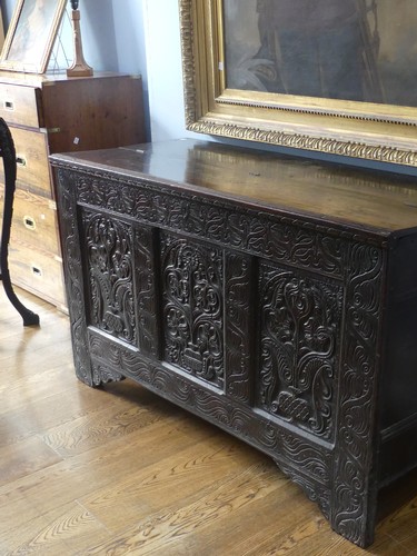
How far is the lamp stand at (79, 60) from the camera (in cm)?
295.1
